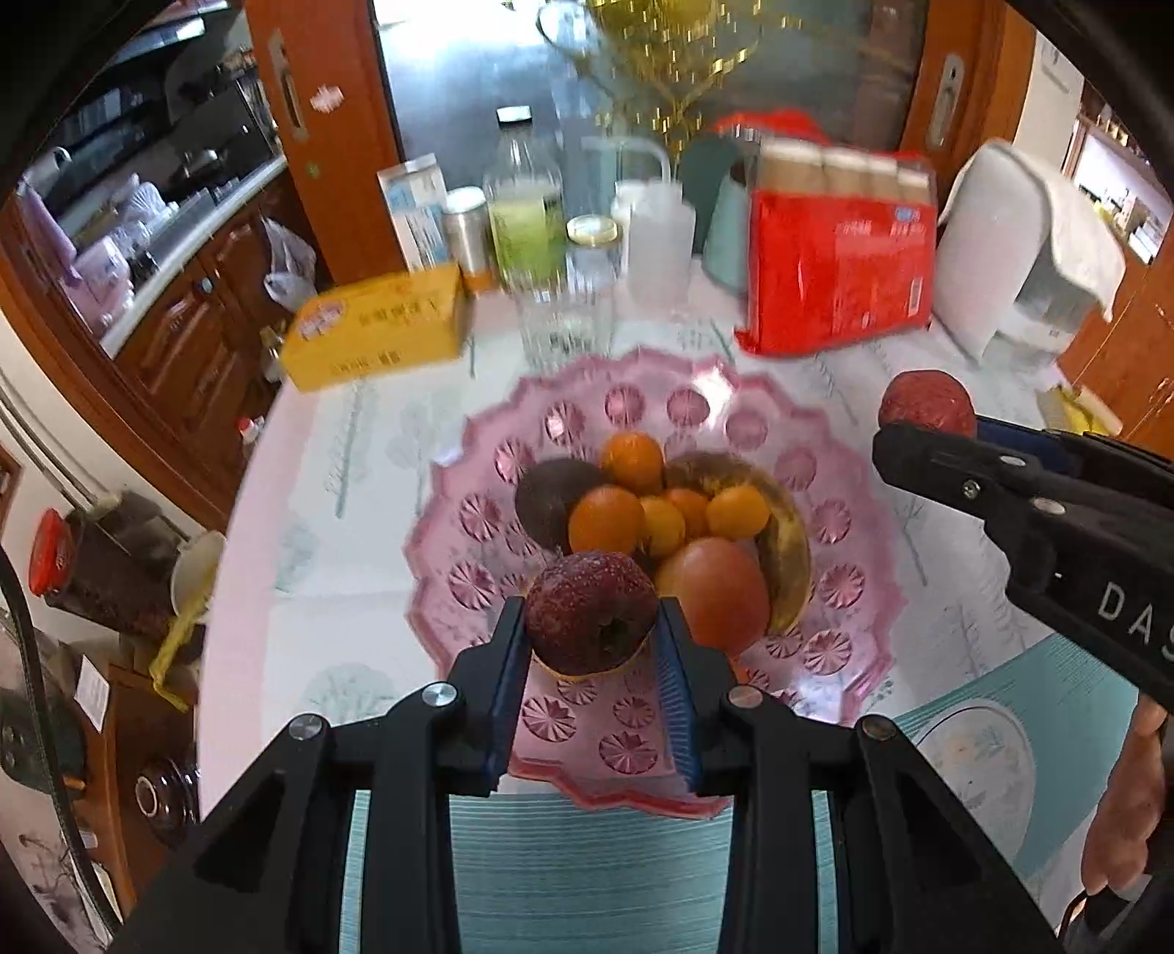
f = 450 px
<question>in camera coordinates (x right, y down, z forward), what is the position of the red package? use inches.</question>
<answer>[8.8, -7.6, 12.6]</answer>
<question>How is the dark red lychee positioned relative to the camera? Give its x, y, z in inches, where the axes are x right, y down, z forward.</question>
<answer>[0.1, 1.0, 4.0]</answer>
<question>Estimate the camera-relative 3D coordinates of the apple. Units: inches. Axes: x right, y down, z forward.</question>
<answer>[2.6, 1.8, 8.5]</answer>
